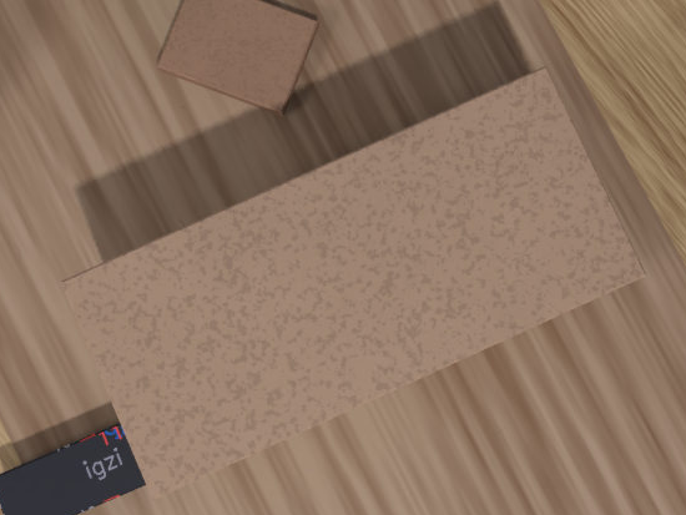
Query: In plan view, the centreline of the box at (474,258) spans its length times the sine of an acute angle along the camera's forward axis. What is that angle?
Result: 24 degrees
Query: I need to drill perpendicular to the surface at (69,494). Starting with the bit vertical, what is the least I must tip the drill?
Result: 0 degrees
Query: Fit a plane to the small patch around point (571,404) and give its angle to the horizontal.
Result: 0 degrees
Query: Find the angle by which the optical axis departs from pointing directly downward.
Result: 4 degrees
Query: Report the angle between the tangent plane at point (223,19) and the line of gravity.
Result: 90 degrees
